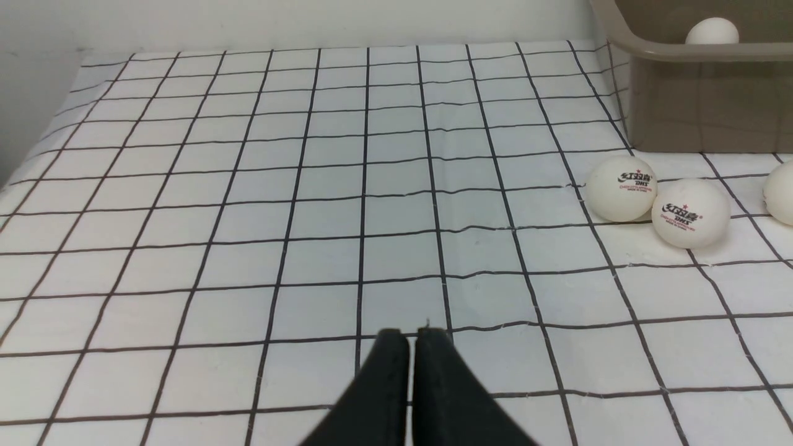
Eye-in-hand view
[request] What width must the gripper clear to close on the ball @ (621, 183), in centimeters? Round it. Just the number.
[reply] 4
